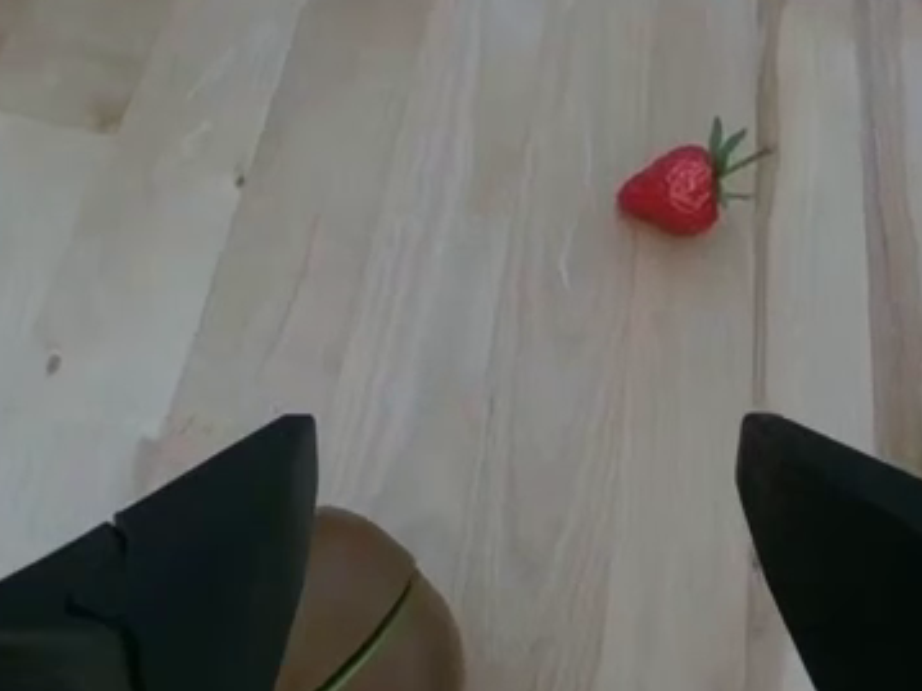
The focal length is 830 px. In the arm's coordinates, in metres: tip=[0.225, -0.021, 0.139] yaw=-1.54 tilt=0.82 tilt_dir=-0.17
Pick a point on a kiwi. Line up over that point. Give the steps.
Kiwi: at (365, 666)
Spot straight below the gripper: (413, 577)
Gap right in the image ~ -0.012 m
Gap up in the image ~ -0.021 m
Image right, in the arm's axes = (cos(yaw), sin(yaw)) = (cos(-1.54), sin(-1.54)) = (0.031, -1.000)
Image up, in the arm's axes = (-sin(yaw), cos(yaw)) = (1.000, 0.031)
Move = gap right * image right + gap up * image up = -0.012 * (0.031, -1.000) + (-0.021) * (1.000, 0.031) = (-0.021, 0.011) m
New position = tip + move = (0.225, -0.021) + (-0.021, 0.011) = (0.204, -0.010) m
Length of the move = sqrt((-0.021)**2 + 0.011**2) = 0.024 m
Lined up already (within 0.02 m)? 0.024 >= 0.02, so no
